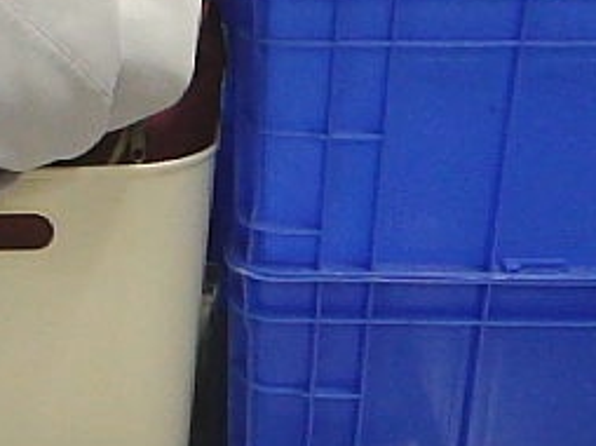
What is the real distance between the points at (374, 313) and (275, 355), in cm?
6.2
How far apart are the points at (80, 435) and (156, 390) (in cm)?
5.1
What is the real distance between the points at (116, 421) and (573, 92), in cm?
30.7
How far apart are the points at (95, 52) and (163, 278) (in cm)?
16.1
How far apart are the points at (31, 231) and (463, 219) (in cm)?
23.4
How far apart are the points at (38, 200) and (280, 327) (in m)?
0.159
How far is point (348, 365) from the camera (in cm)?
66.8
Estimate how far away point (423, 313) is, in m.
0.648
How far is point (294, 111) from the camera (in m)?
0.605
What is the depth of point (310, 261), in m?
0.638
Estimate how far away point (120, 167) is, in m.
0.608
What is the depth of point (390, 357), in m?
0.664
